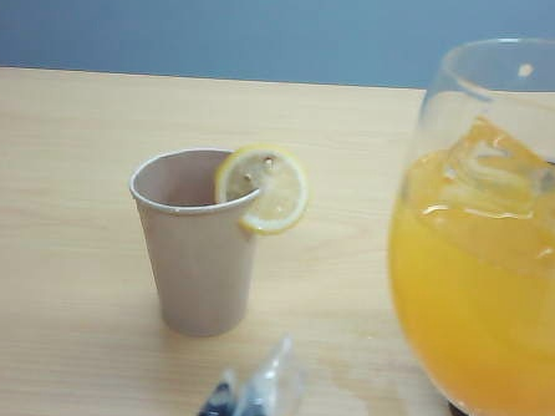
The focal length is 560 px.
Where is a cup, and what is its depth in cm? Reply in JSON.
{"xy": [199, 248], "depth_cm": 29.6}
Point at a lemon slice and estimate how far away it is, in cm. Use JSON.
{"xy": [263, 167], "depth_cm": 30.7}
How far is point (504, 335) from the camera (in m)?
0.130
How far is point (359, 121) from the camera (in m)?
0.660
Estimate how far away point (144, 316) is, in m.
0.348
